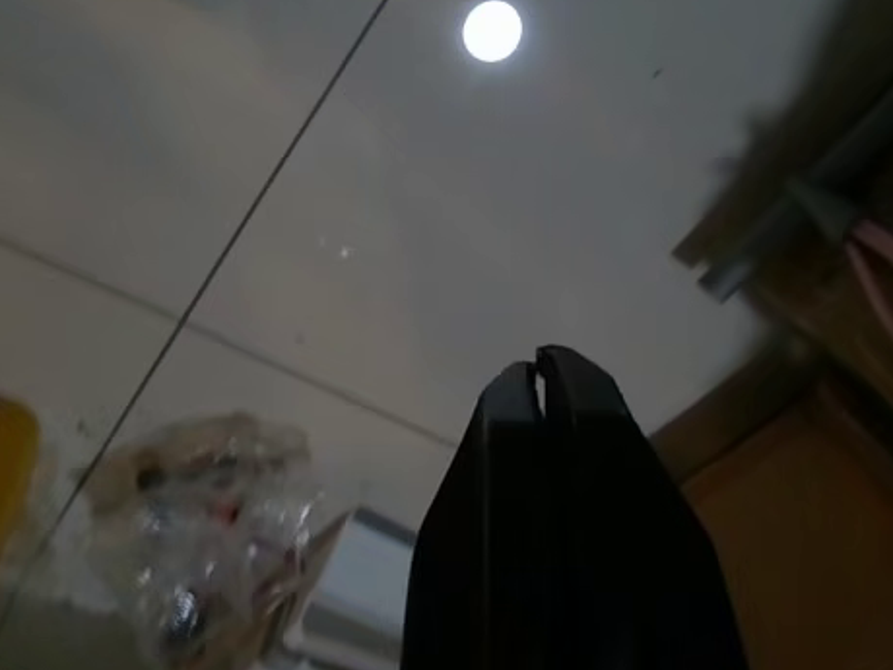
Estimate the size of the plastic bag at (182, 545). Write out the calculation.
Physical size ≈ 21.0 cm
Endpoints: (91, 567), (310, 516)
Apparent size = √((310 − 91)² + (567 − 516)²) = 225 px
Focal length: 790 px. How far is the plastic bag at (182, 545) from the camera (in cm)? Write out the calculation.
Distance = focal length × physical size ÷ apparent size = 790 × 21.0 ÷ 225 = 73.7 cm
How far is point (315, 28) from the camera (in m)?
0.597
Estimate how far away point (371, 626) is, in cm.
80.0
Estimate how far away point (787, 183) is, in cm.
69.2
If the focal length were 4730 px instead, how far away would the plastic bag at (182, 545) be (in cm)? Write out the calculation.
Distance = focal length × physical size ÷ apparent size = 4730 × 21.0 ÷ 225 = 441.5 cm
